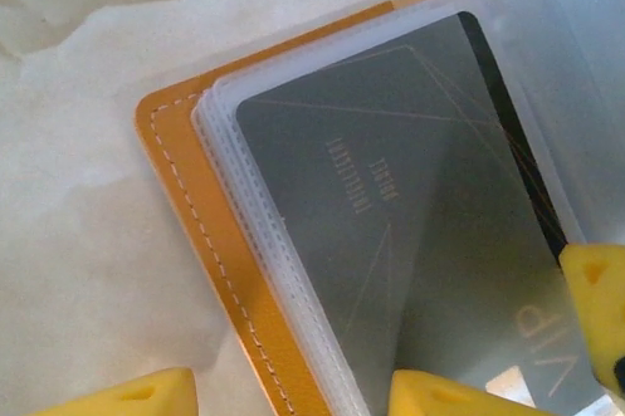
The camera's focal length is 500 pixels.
| the card holder at (190, 235) left or right of hand | left |
| EE-frame vertical error the dark grey credit card at (398, 197) (inches; count down as positive) | -1.3 |
| gripper approach distance the dark grey credit card at (398, 197) (inches) | 0.7 |
| the card holder at (190, 235) vertical offset from gripper line, tool frame (inches; count down as positive) | -1.1 |
